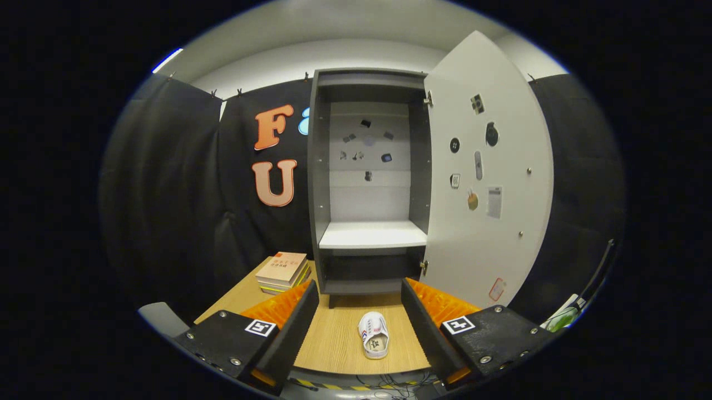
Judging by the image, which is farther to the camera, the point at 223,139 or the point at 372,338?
the point at 223,139

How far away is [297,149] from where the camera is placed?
899 mm

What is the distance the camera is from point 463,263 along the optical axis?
12.31 inches

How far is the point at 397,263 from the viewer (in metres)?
0.685

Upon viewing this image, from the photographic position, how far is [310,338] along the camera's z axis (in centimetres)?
39.7

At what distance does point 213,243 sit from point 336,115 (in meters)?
1.039

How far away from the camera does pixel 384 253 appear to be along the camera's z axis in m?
0.783

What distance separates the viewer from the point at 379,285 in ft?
1.778

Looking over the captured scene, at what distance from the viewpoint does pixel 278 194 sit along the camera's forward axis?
0.947m

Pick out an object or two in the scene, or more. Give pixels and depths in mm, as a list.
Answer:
- cabinet (370,183): 746 mm
- shoe (374,334): 368 mm
- door (489,172): 235 mm
- shelf (372,234): 578 mm

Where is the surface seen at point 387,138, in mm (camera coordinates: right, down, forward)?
(115, -337, 716)

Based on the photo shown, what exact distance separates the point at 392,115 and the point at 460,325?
32.73 inches

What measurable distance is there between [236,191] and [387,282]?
1016 millimetres

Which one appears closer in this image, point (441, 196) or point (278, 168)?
point (441, 196)

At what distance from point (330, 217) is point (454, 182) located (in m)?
0.530

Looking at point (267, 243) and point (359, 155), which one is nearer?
point (359, 155)

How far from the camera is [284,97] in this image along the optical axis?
0.848m

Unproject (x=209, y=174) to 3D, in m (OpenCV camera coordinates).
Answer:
(-0.921, -0.232, 0.808)
